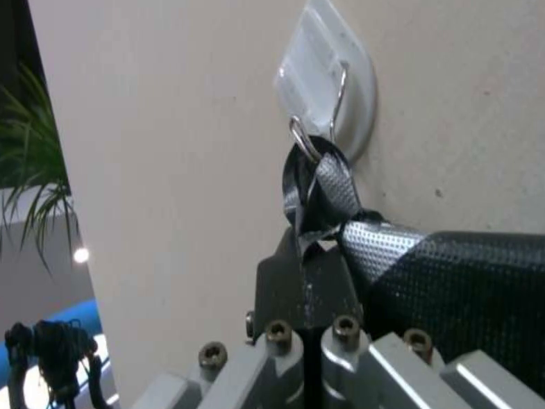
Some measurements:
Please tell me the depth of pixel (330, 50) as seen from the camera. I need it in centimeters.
The depth is 15.2 centimeters.
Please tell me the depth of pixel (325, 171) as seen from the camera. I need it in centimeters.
The depth is 13.8 centimeters.
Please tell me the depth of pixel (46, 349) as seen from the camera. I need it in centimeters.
The depth is 97.8 centimeters.
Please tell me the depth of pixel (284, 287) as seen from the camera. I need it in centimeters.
The depth is 11.4 centimeters.
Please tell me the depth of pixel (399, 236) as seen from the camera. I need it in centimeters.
The depth is 11.4 centimeters.
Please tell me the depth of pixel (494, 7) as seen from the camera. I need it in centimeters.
The depth is 10.2 centimeters.
